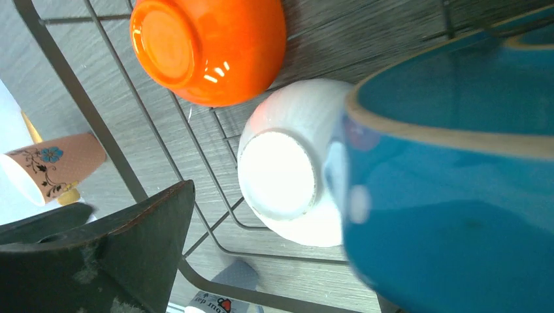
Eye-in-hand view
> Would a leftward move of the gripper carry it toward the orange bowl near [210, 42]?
yes
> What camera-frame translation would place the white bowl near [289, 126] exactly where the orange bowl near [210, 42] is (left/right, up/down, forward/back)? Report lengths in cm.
left 4.5 cm; up 4.9 cm; forward 0.4 cm
